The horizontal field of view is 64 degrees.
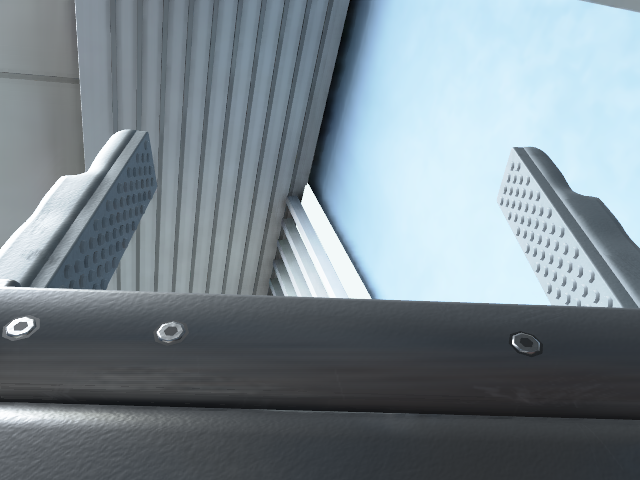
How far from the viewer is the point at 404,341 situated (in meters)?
0.072

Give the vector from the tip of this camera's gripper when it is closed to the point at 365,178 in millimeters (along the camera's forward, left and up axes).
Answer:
(1108, -110, 130)

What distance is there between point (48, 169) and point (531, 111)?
1.390 meters

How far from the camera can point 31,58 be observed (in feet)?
4.439

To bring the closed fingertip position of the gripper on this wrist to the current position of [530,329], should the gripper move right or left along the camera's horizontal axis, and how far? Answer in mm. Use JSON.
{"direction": "right", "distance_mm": 28}

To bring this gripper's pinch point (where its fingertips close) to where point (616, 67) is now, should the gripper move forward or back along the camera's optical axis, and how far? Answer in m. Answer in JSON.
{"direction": "forward", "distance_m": 0.472}

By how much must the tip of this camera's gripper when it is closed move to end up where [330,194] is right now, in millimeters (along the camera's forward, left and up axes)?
(1315, -27, 109)

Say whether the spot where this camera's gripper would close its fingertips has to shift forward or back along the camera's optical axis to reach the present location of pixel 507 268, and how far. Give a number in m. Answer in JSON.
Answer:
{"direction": "forward", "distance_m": 0.657}

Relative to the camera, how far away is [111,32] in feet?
3.781

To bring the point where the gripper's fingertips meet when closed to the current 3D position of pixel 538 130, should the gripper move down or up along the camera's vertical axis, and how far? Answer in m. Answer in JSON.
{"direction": "up", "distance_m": 0.138}

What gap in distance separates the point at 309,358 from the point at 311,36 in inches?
53.15

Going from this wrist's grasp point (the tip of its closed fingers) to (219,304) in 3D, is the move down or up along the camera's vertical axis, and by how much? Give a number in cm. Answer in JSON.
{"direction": "down", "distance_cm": 3.3}

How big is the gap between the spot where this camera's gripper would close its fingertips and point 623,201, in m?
0.599

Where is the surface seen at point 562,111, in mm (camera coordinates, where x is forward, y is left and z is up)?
(712, -339, 179)

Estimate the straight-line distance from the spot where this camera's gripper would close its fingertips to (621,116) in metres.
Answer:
0.610

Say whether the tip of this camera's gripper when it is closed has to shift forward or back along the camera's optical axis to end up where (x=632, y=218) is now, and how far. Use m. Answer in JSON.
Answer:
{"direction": "forward", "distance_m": 0.458}

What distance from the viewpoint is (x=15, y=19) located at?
1288 millimetres

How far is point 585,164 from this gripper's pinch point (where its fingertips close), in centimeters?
63.0

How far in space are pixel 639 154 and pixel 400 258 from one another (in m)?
0.573

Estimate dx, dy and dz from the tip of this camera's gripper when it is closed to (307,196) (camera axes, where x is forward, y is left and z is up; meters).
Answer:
(1.416, 0.042, 0.111)
